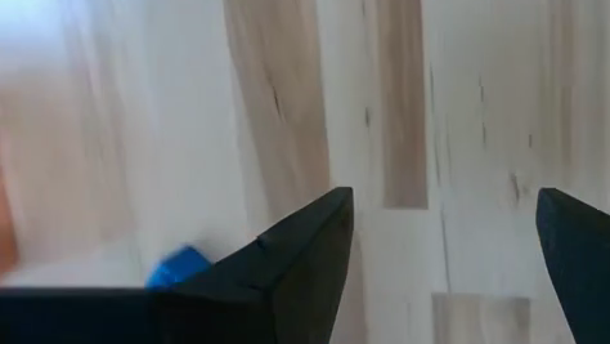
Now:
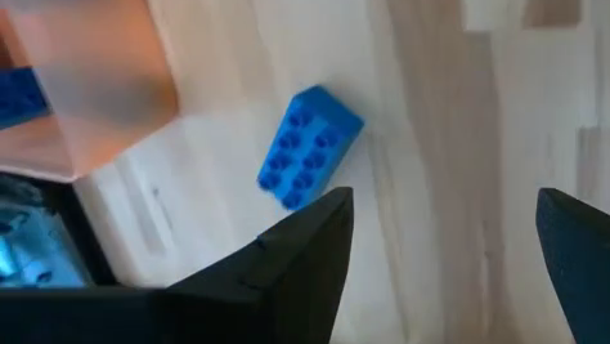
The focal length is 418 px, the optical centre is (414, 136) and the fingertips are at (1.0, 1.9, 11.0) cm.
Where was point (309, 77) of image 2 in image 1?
[179, 234]
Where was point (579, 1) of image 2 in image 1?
[426, 187]
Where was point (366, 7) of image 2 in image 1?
[241, 175]
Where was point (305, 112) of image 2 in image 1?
[171, 279]
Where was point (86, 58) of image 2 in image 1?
out of view
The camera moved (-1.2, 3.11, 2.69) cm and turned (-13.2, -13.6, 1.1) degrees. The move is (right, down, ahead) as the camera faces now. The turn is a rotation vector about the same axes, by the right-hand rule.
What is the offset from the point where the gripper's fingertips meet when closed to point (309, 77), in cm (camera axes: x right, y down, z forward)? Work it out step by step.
Match in image 1: (179, 234)
Lens distortion: small
Corrected for the turn = (179, 234) rotated by (13.2, 13.6, -1.1) degrees = (301, 134)
Shift in y = 134 − 77 = 57 px
Pixels from centre = 134 − 136 = -2 px
Depth = (focal length × move down − pixels from centre × move ahead) / shift = (418 × 3.11 − (-2) × 2.69) / 57 = (1299.98 − (-5.38)) / 57 = 1305.36 / 57 = 22.9 cm
Right of the camera = (x − centre x) × depth / focal length = (309 − 414) × 22.9 / 418 = -5.8 cm
Down from the camera = (y − centre y) × depth / focal length = (77 − 136) × 22.9 / 418 = -3.2 cm
Offset = (right, down, depth) − fingertips = (-5.8, -3.2, 22.9) − (1.0, 1.9, 11.0) = (-6.8, -5.1, 11.9) cm
Would the fingertips close on that exact spot? no
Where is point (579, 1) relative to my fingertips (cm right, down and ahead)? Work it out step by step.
Match in image 1: (426, 187)
Lens distortion: small
Corrected for the turn = (426, 187) rotated by (13.2, 13.6, -1.1) degrees = (528, 89)
Shift in y = 89 − 1 = 88 px
Pixels from centre = 89 − 136 = -47 px
Depth = (focal length × move down − pixels from centre × move ahead) / shift = (418 × 3.11 − (-47) × 2.69) / 88 = (1299.98 − (-126.43)) / 88 = 1426.41 / 88 = 16.2 cm
Right of the camera = (x − centre x) × depth / focal length = (579 − 414) × 16.2 / 418 = 6.4 cm
Down from the camera = (y − centre y) × depth / focal length = (1 − 136) × 16.2 / 418 = -5.2 cm
Offset = (right, down, depth) − fingertips = (6.4, -5.2, 16.2) − (1.0, 1.9, 11.0) = (5.4, -7.1, 5.2) cm
Would the fingertips close on that exact spot? no
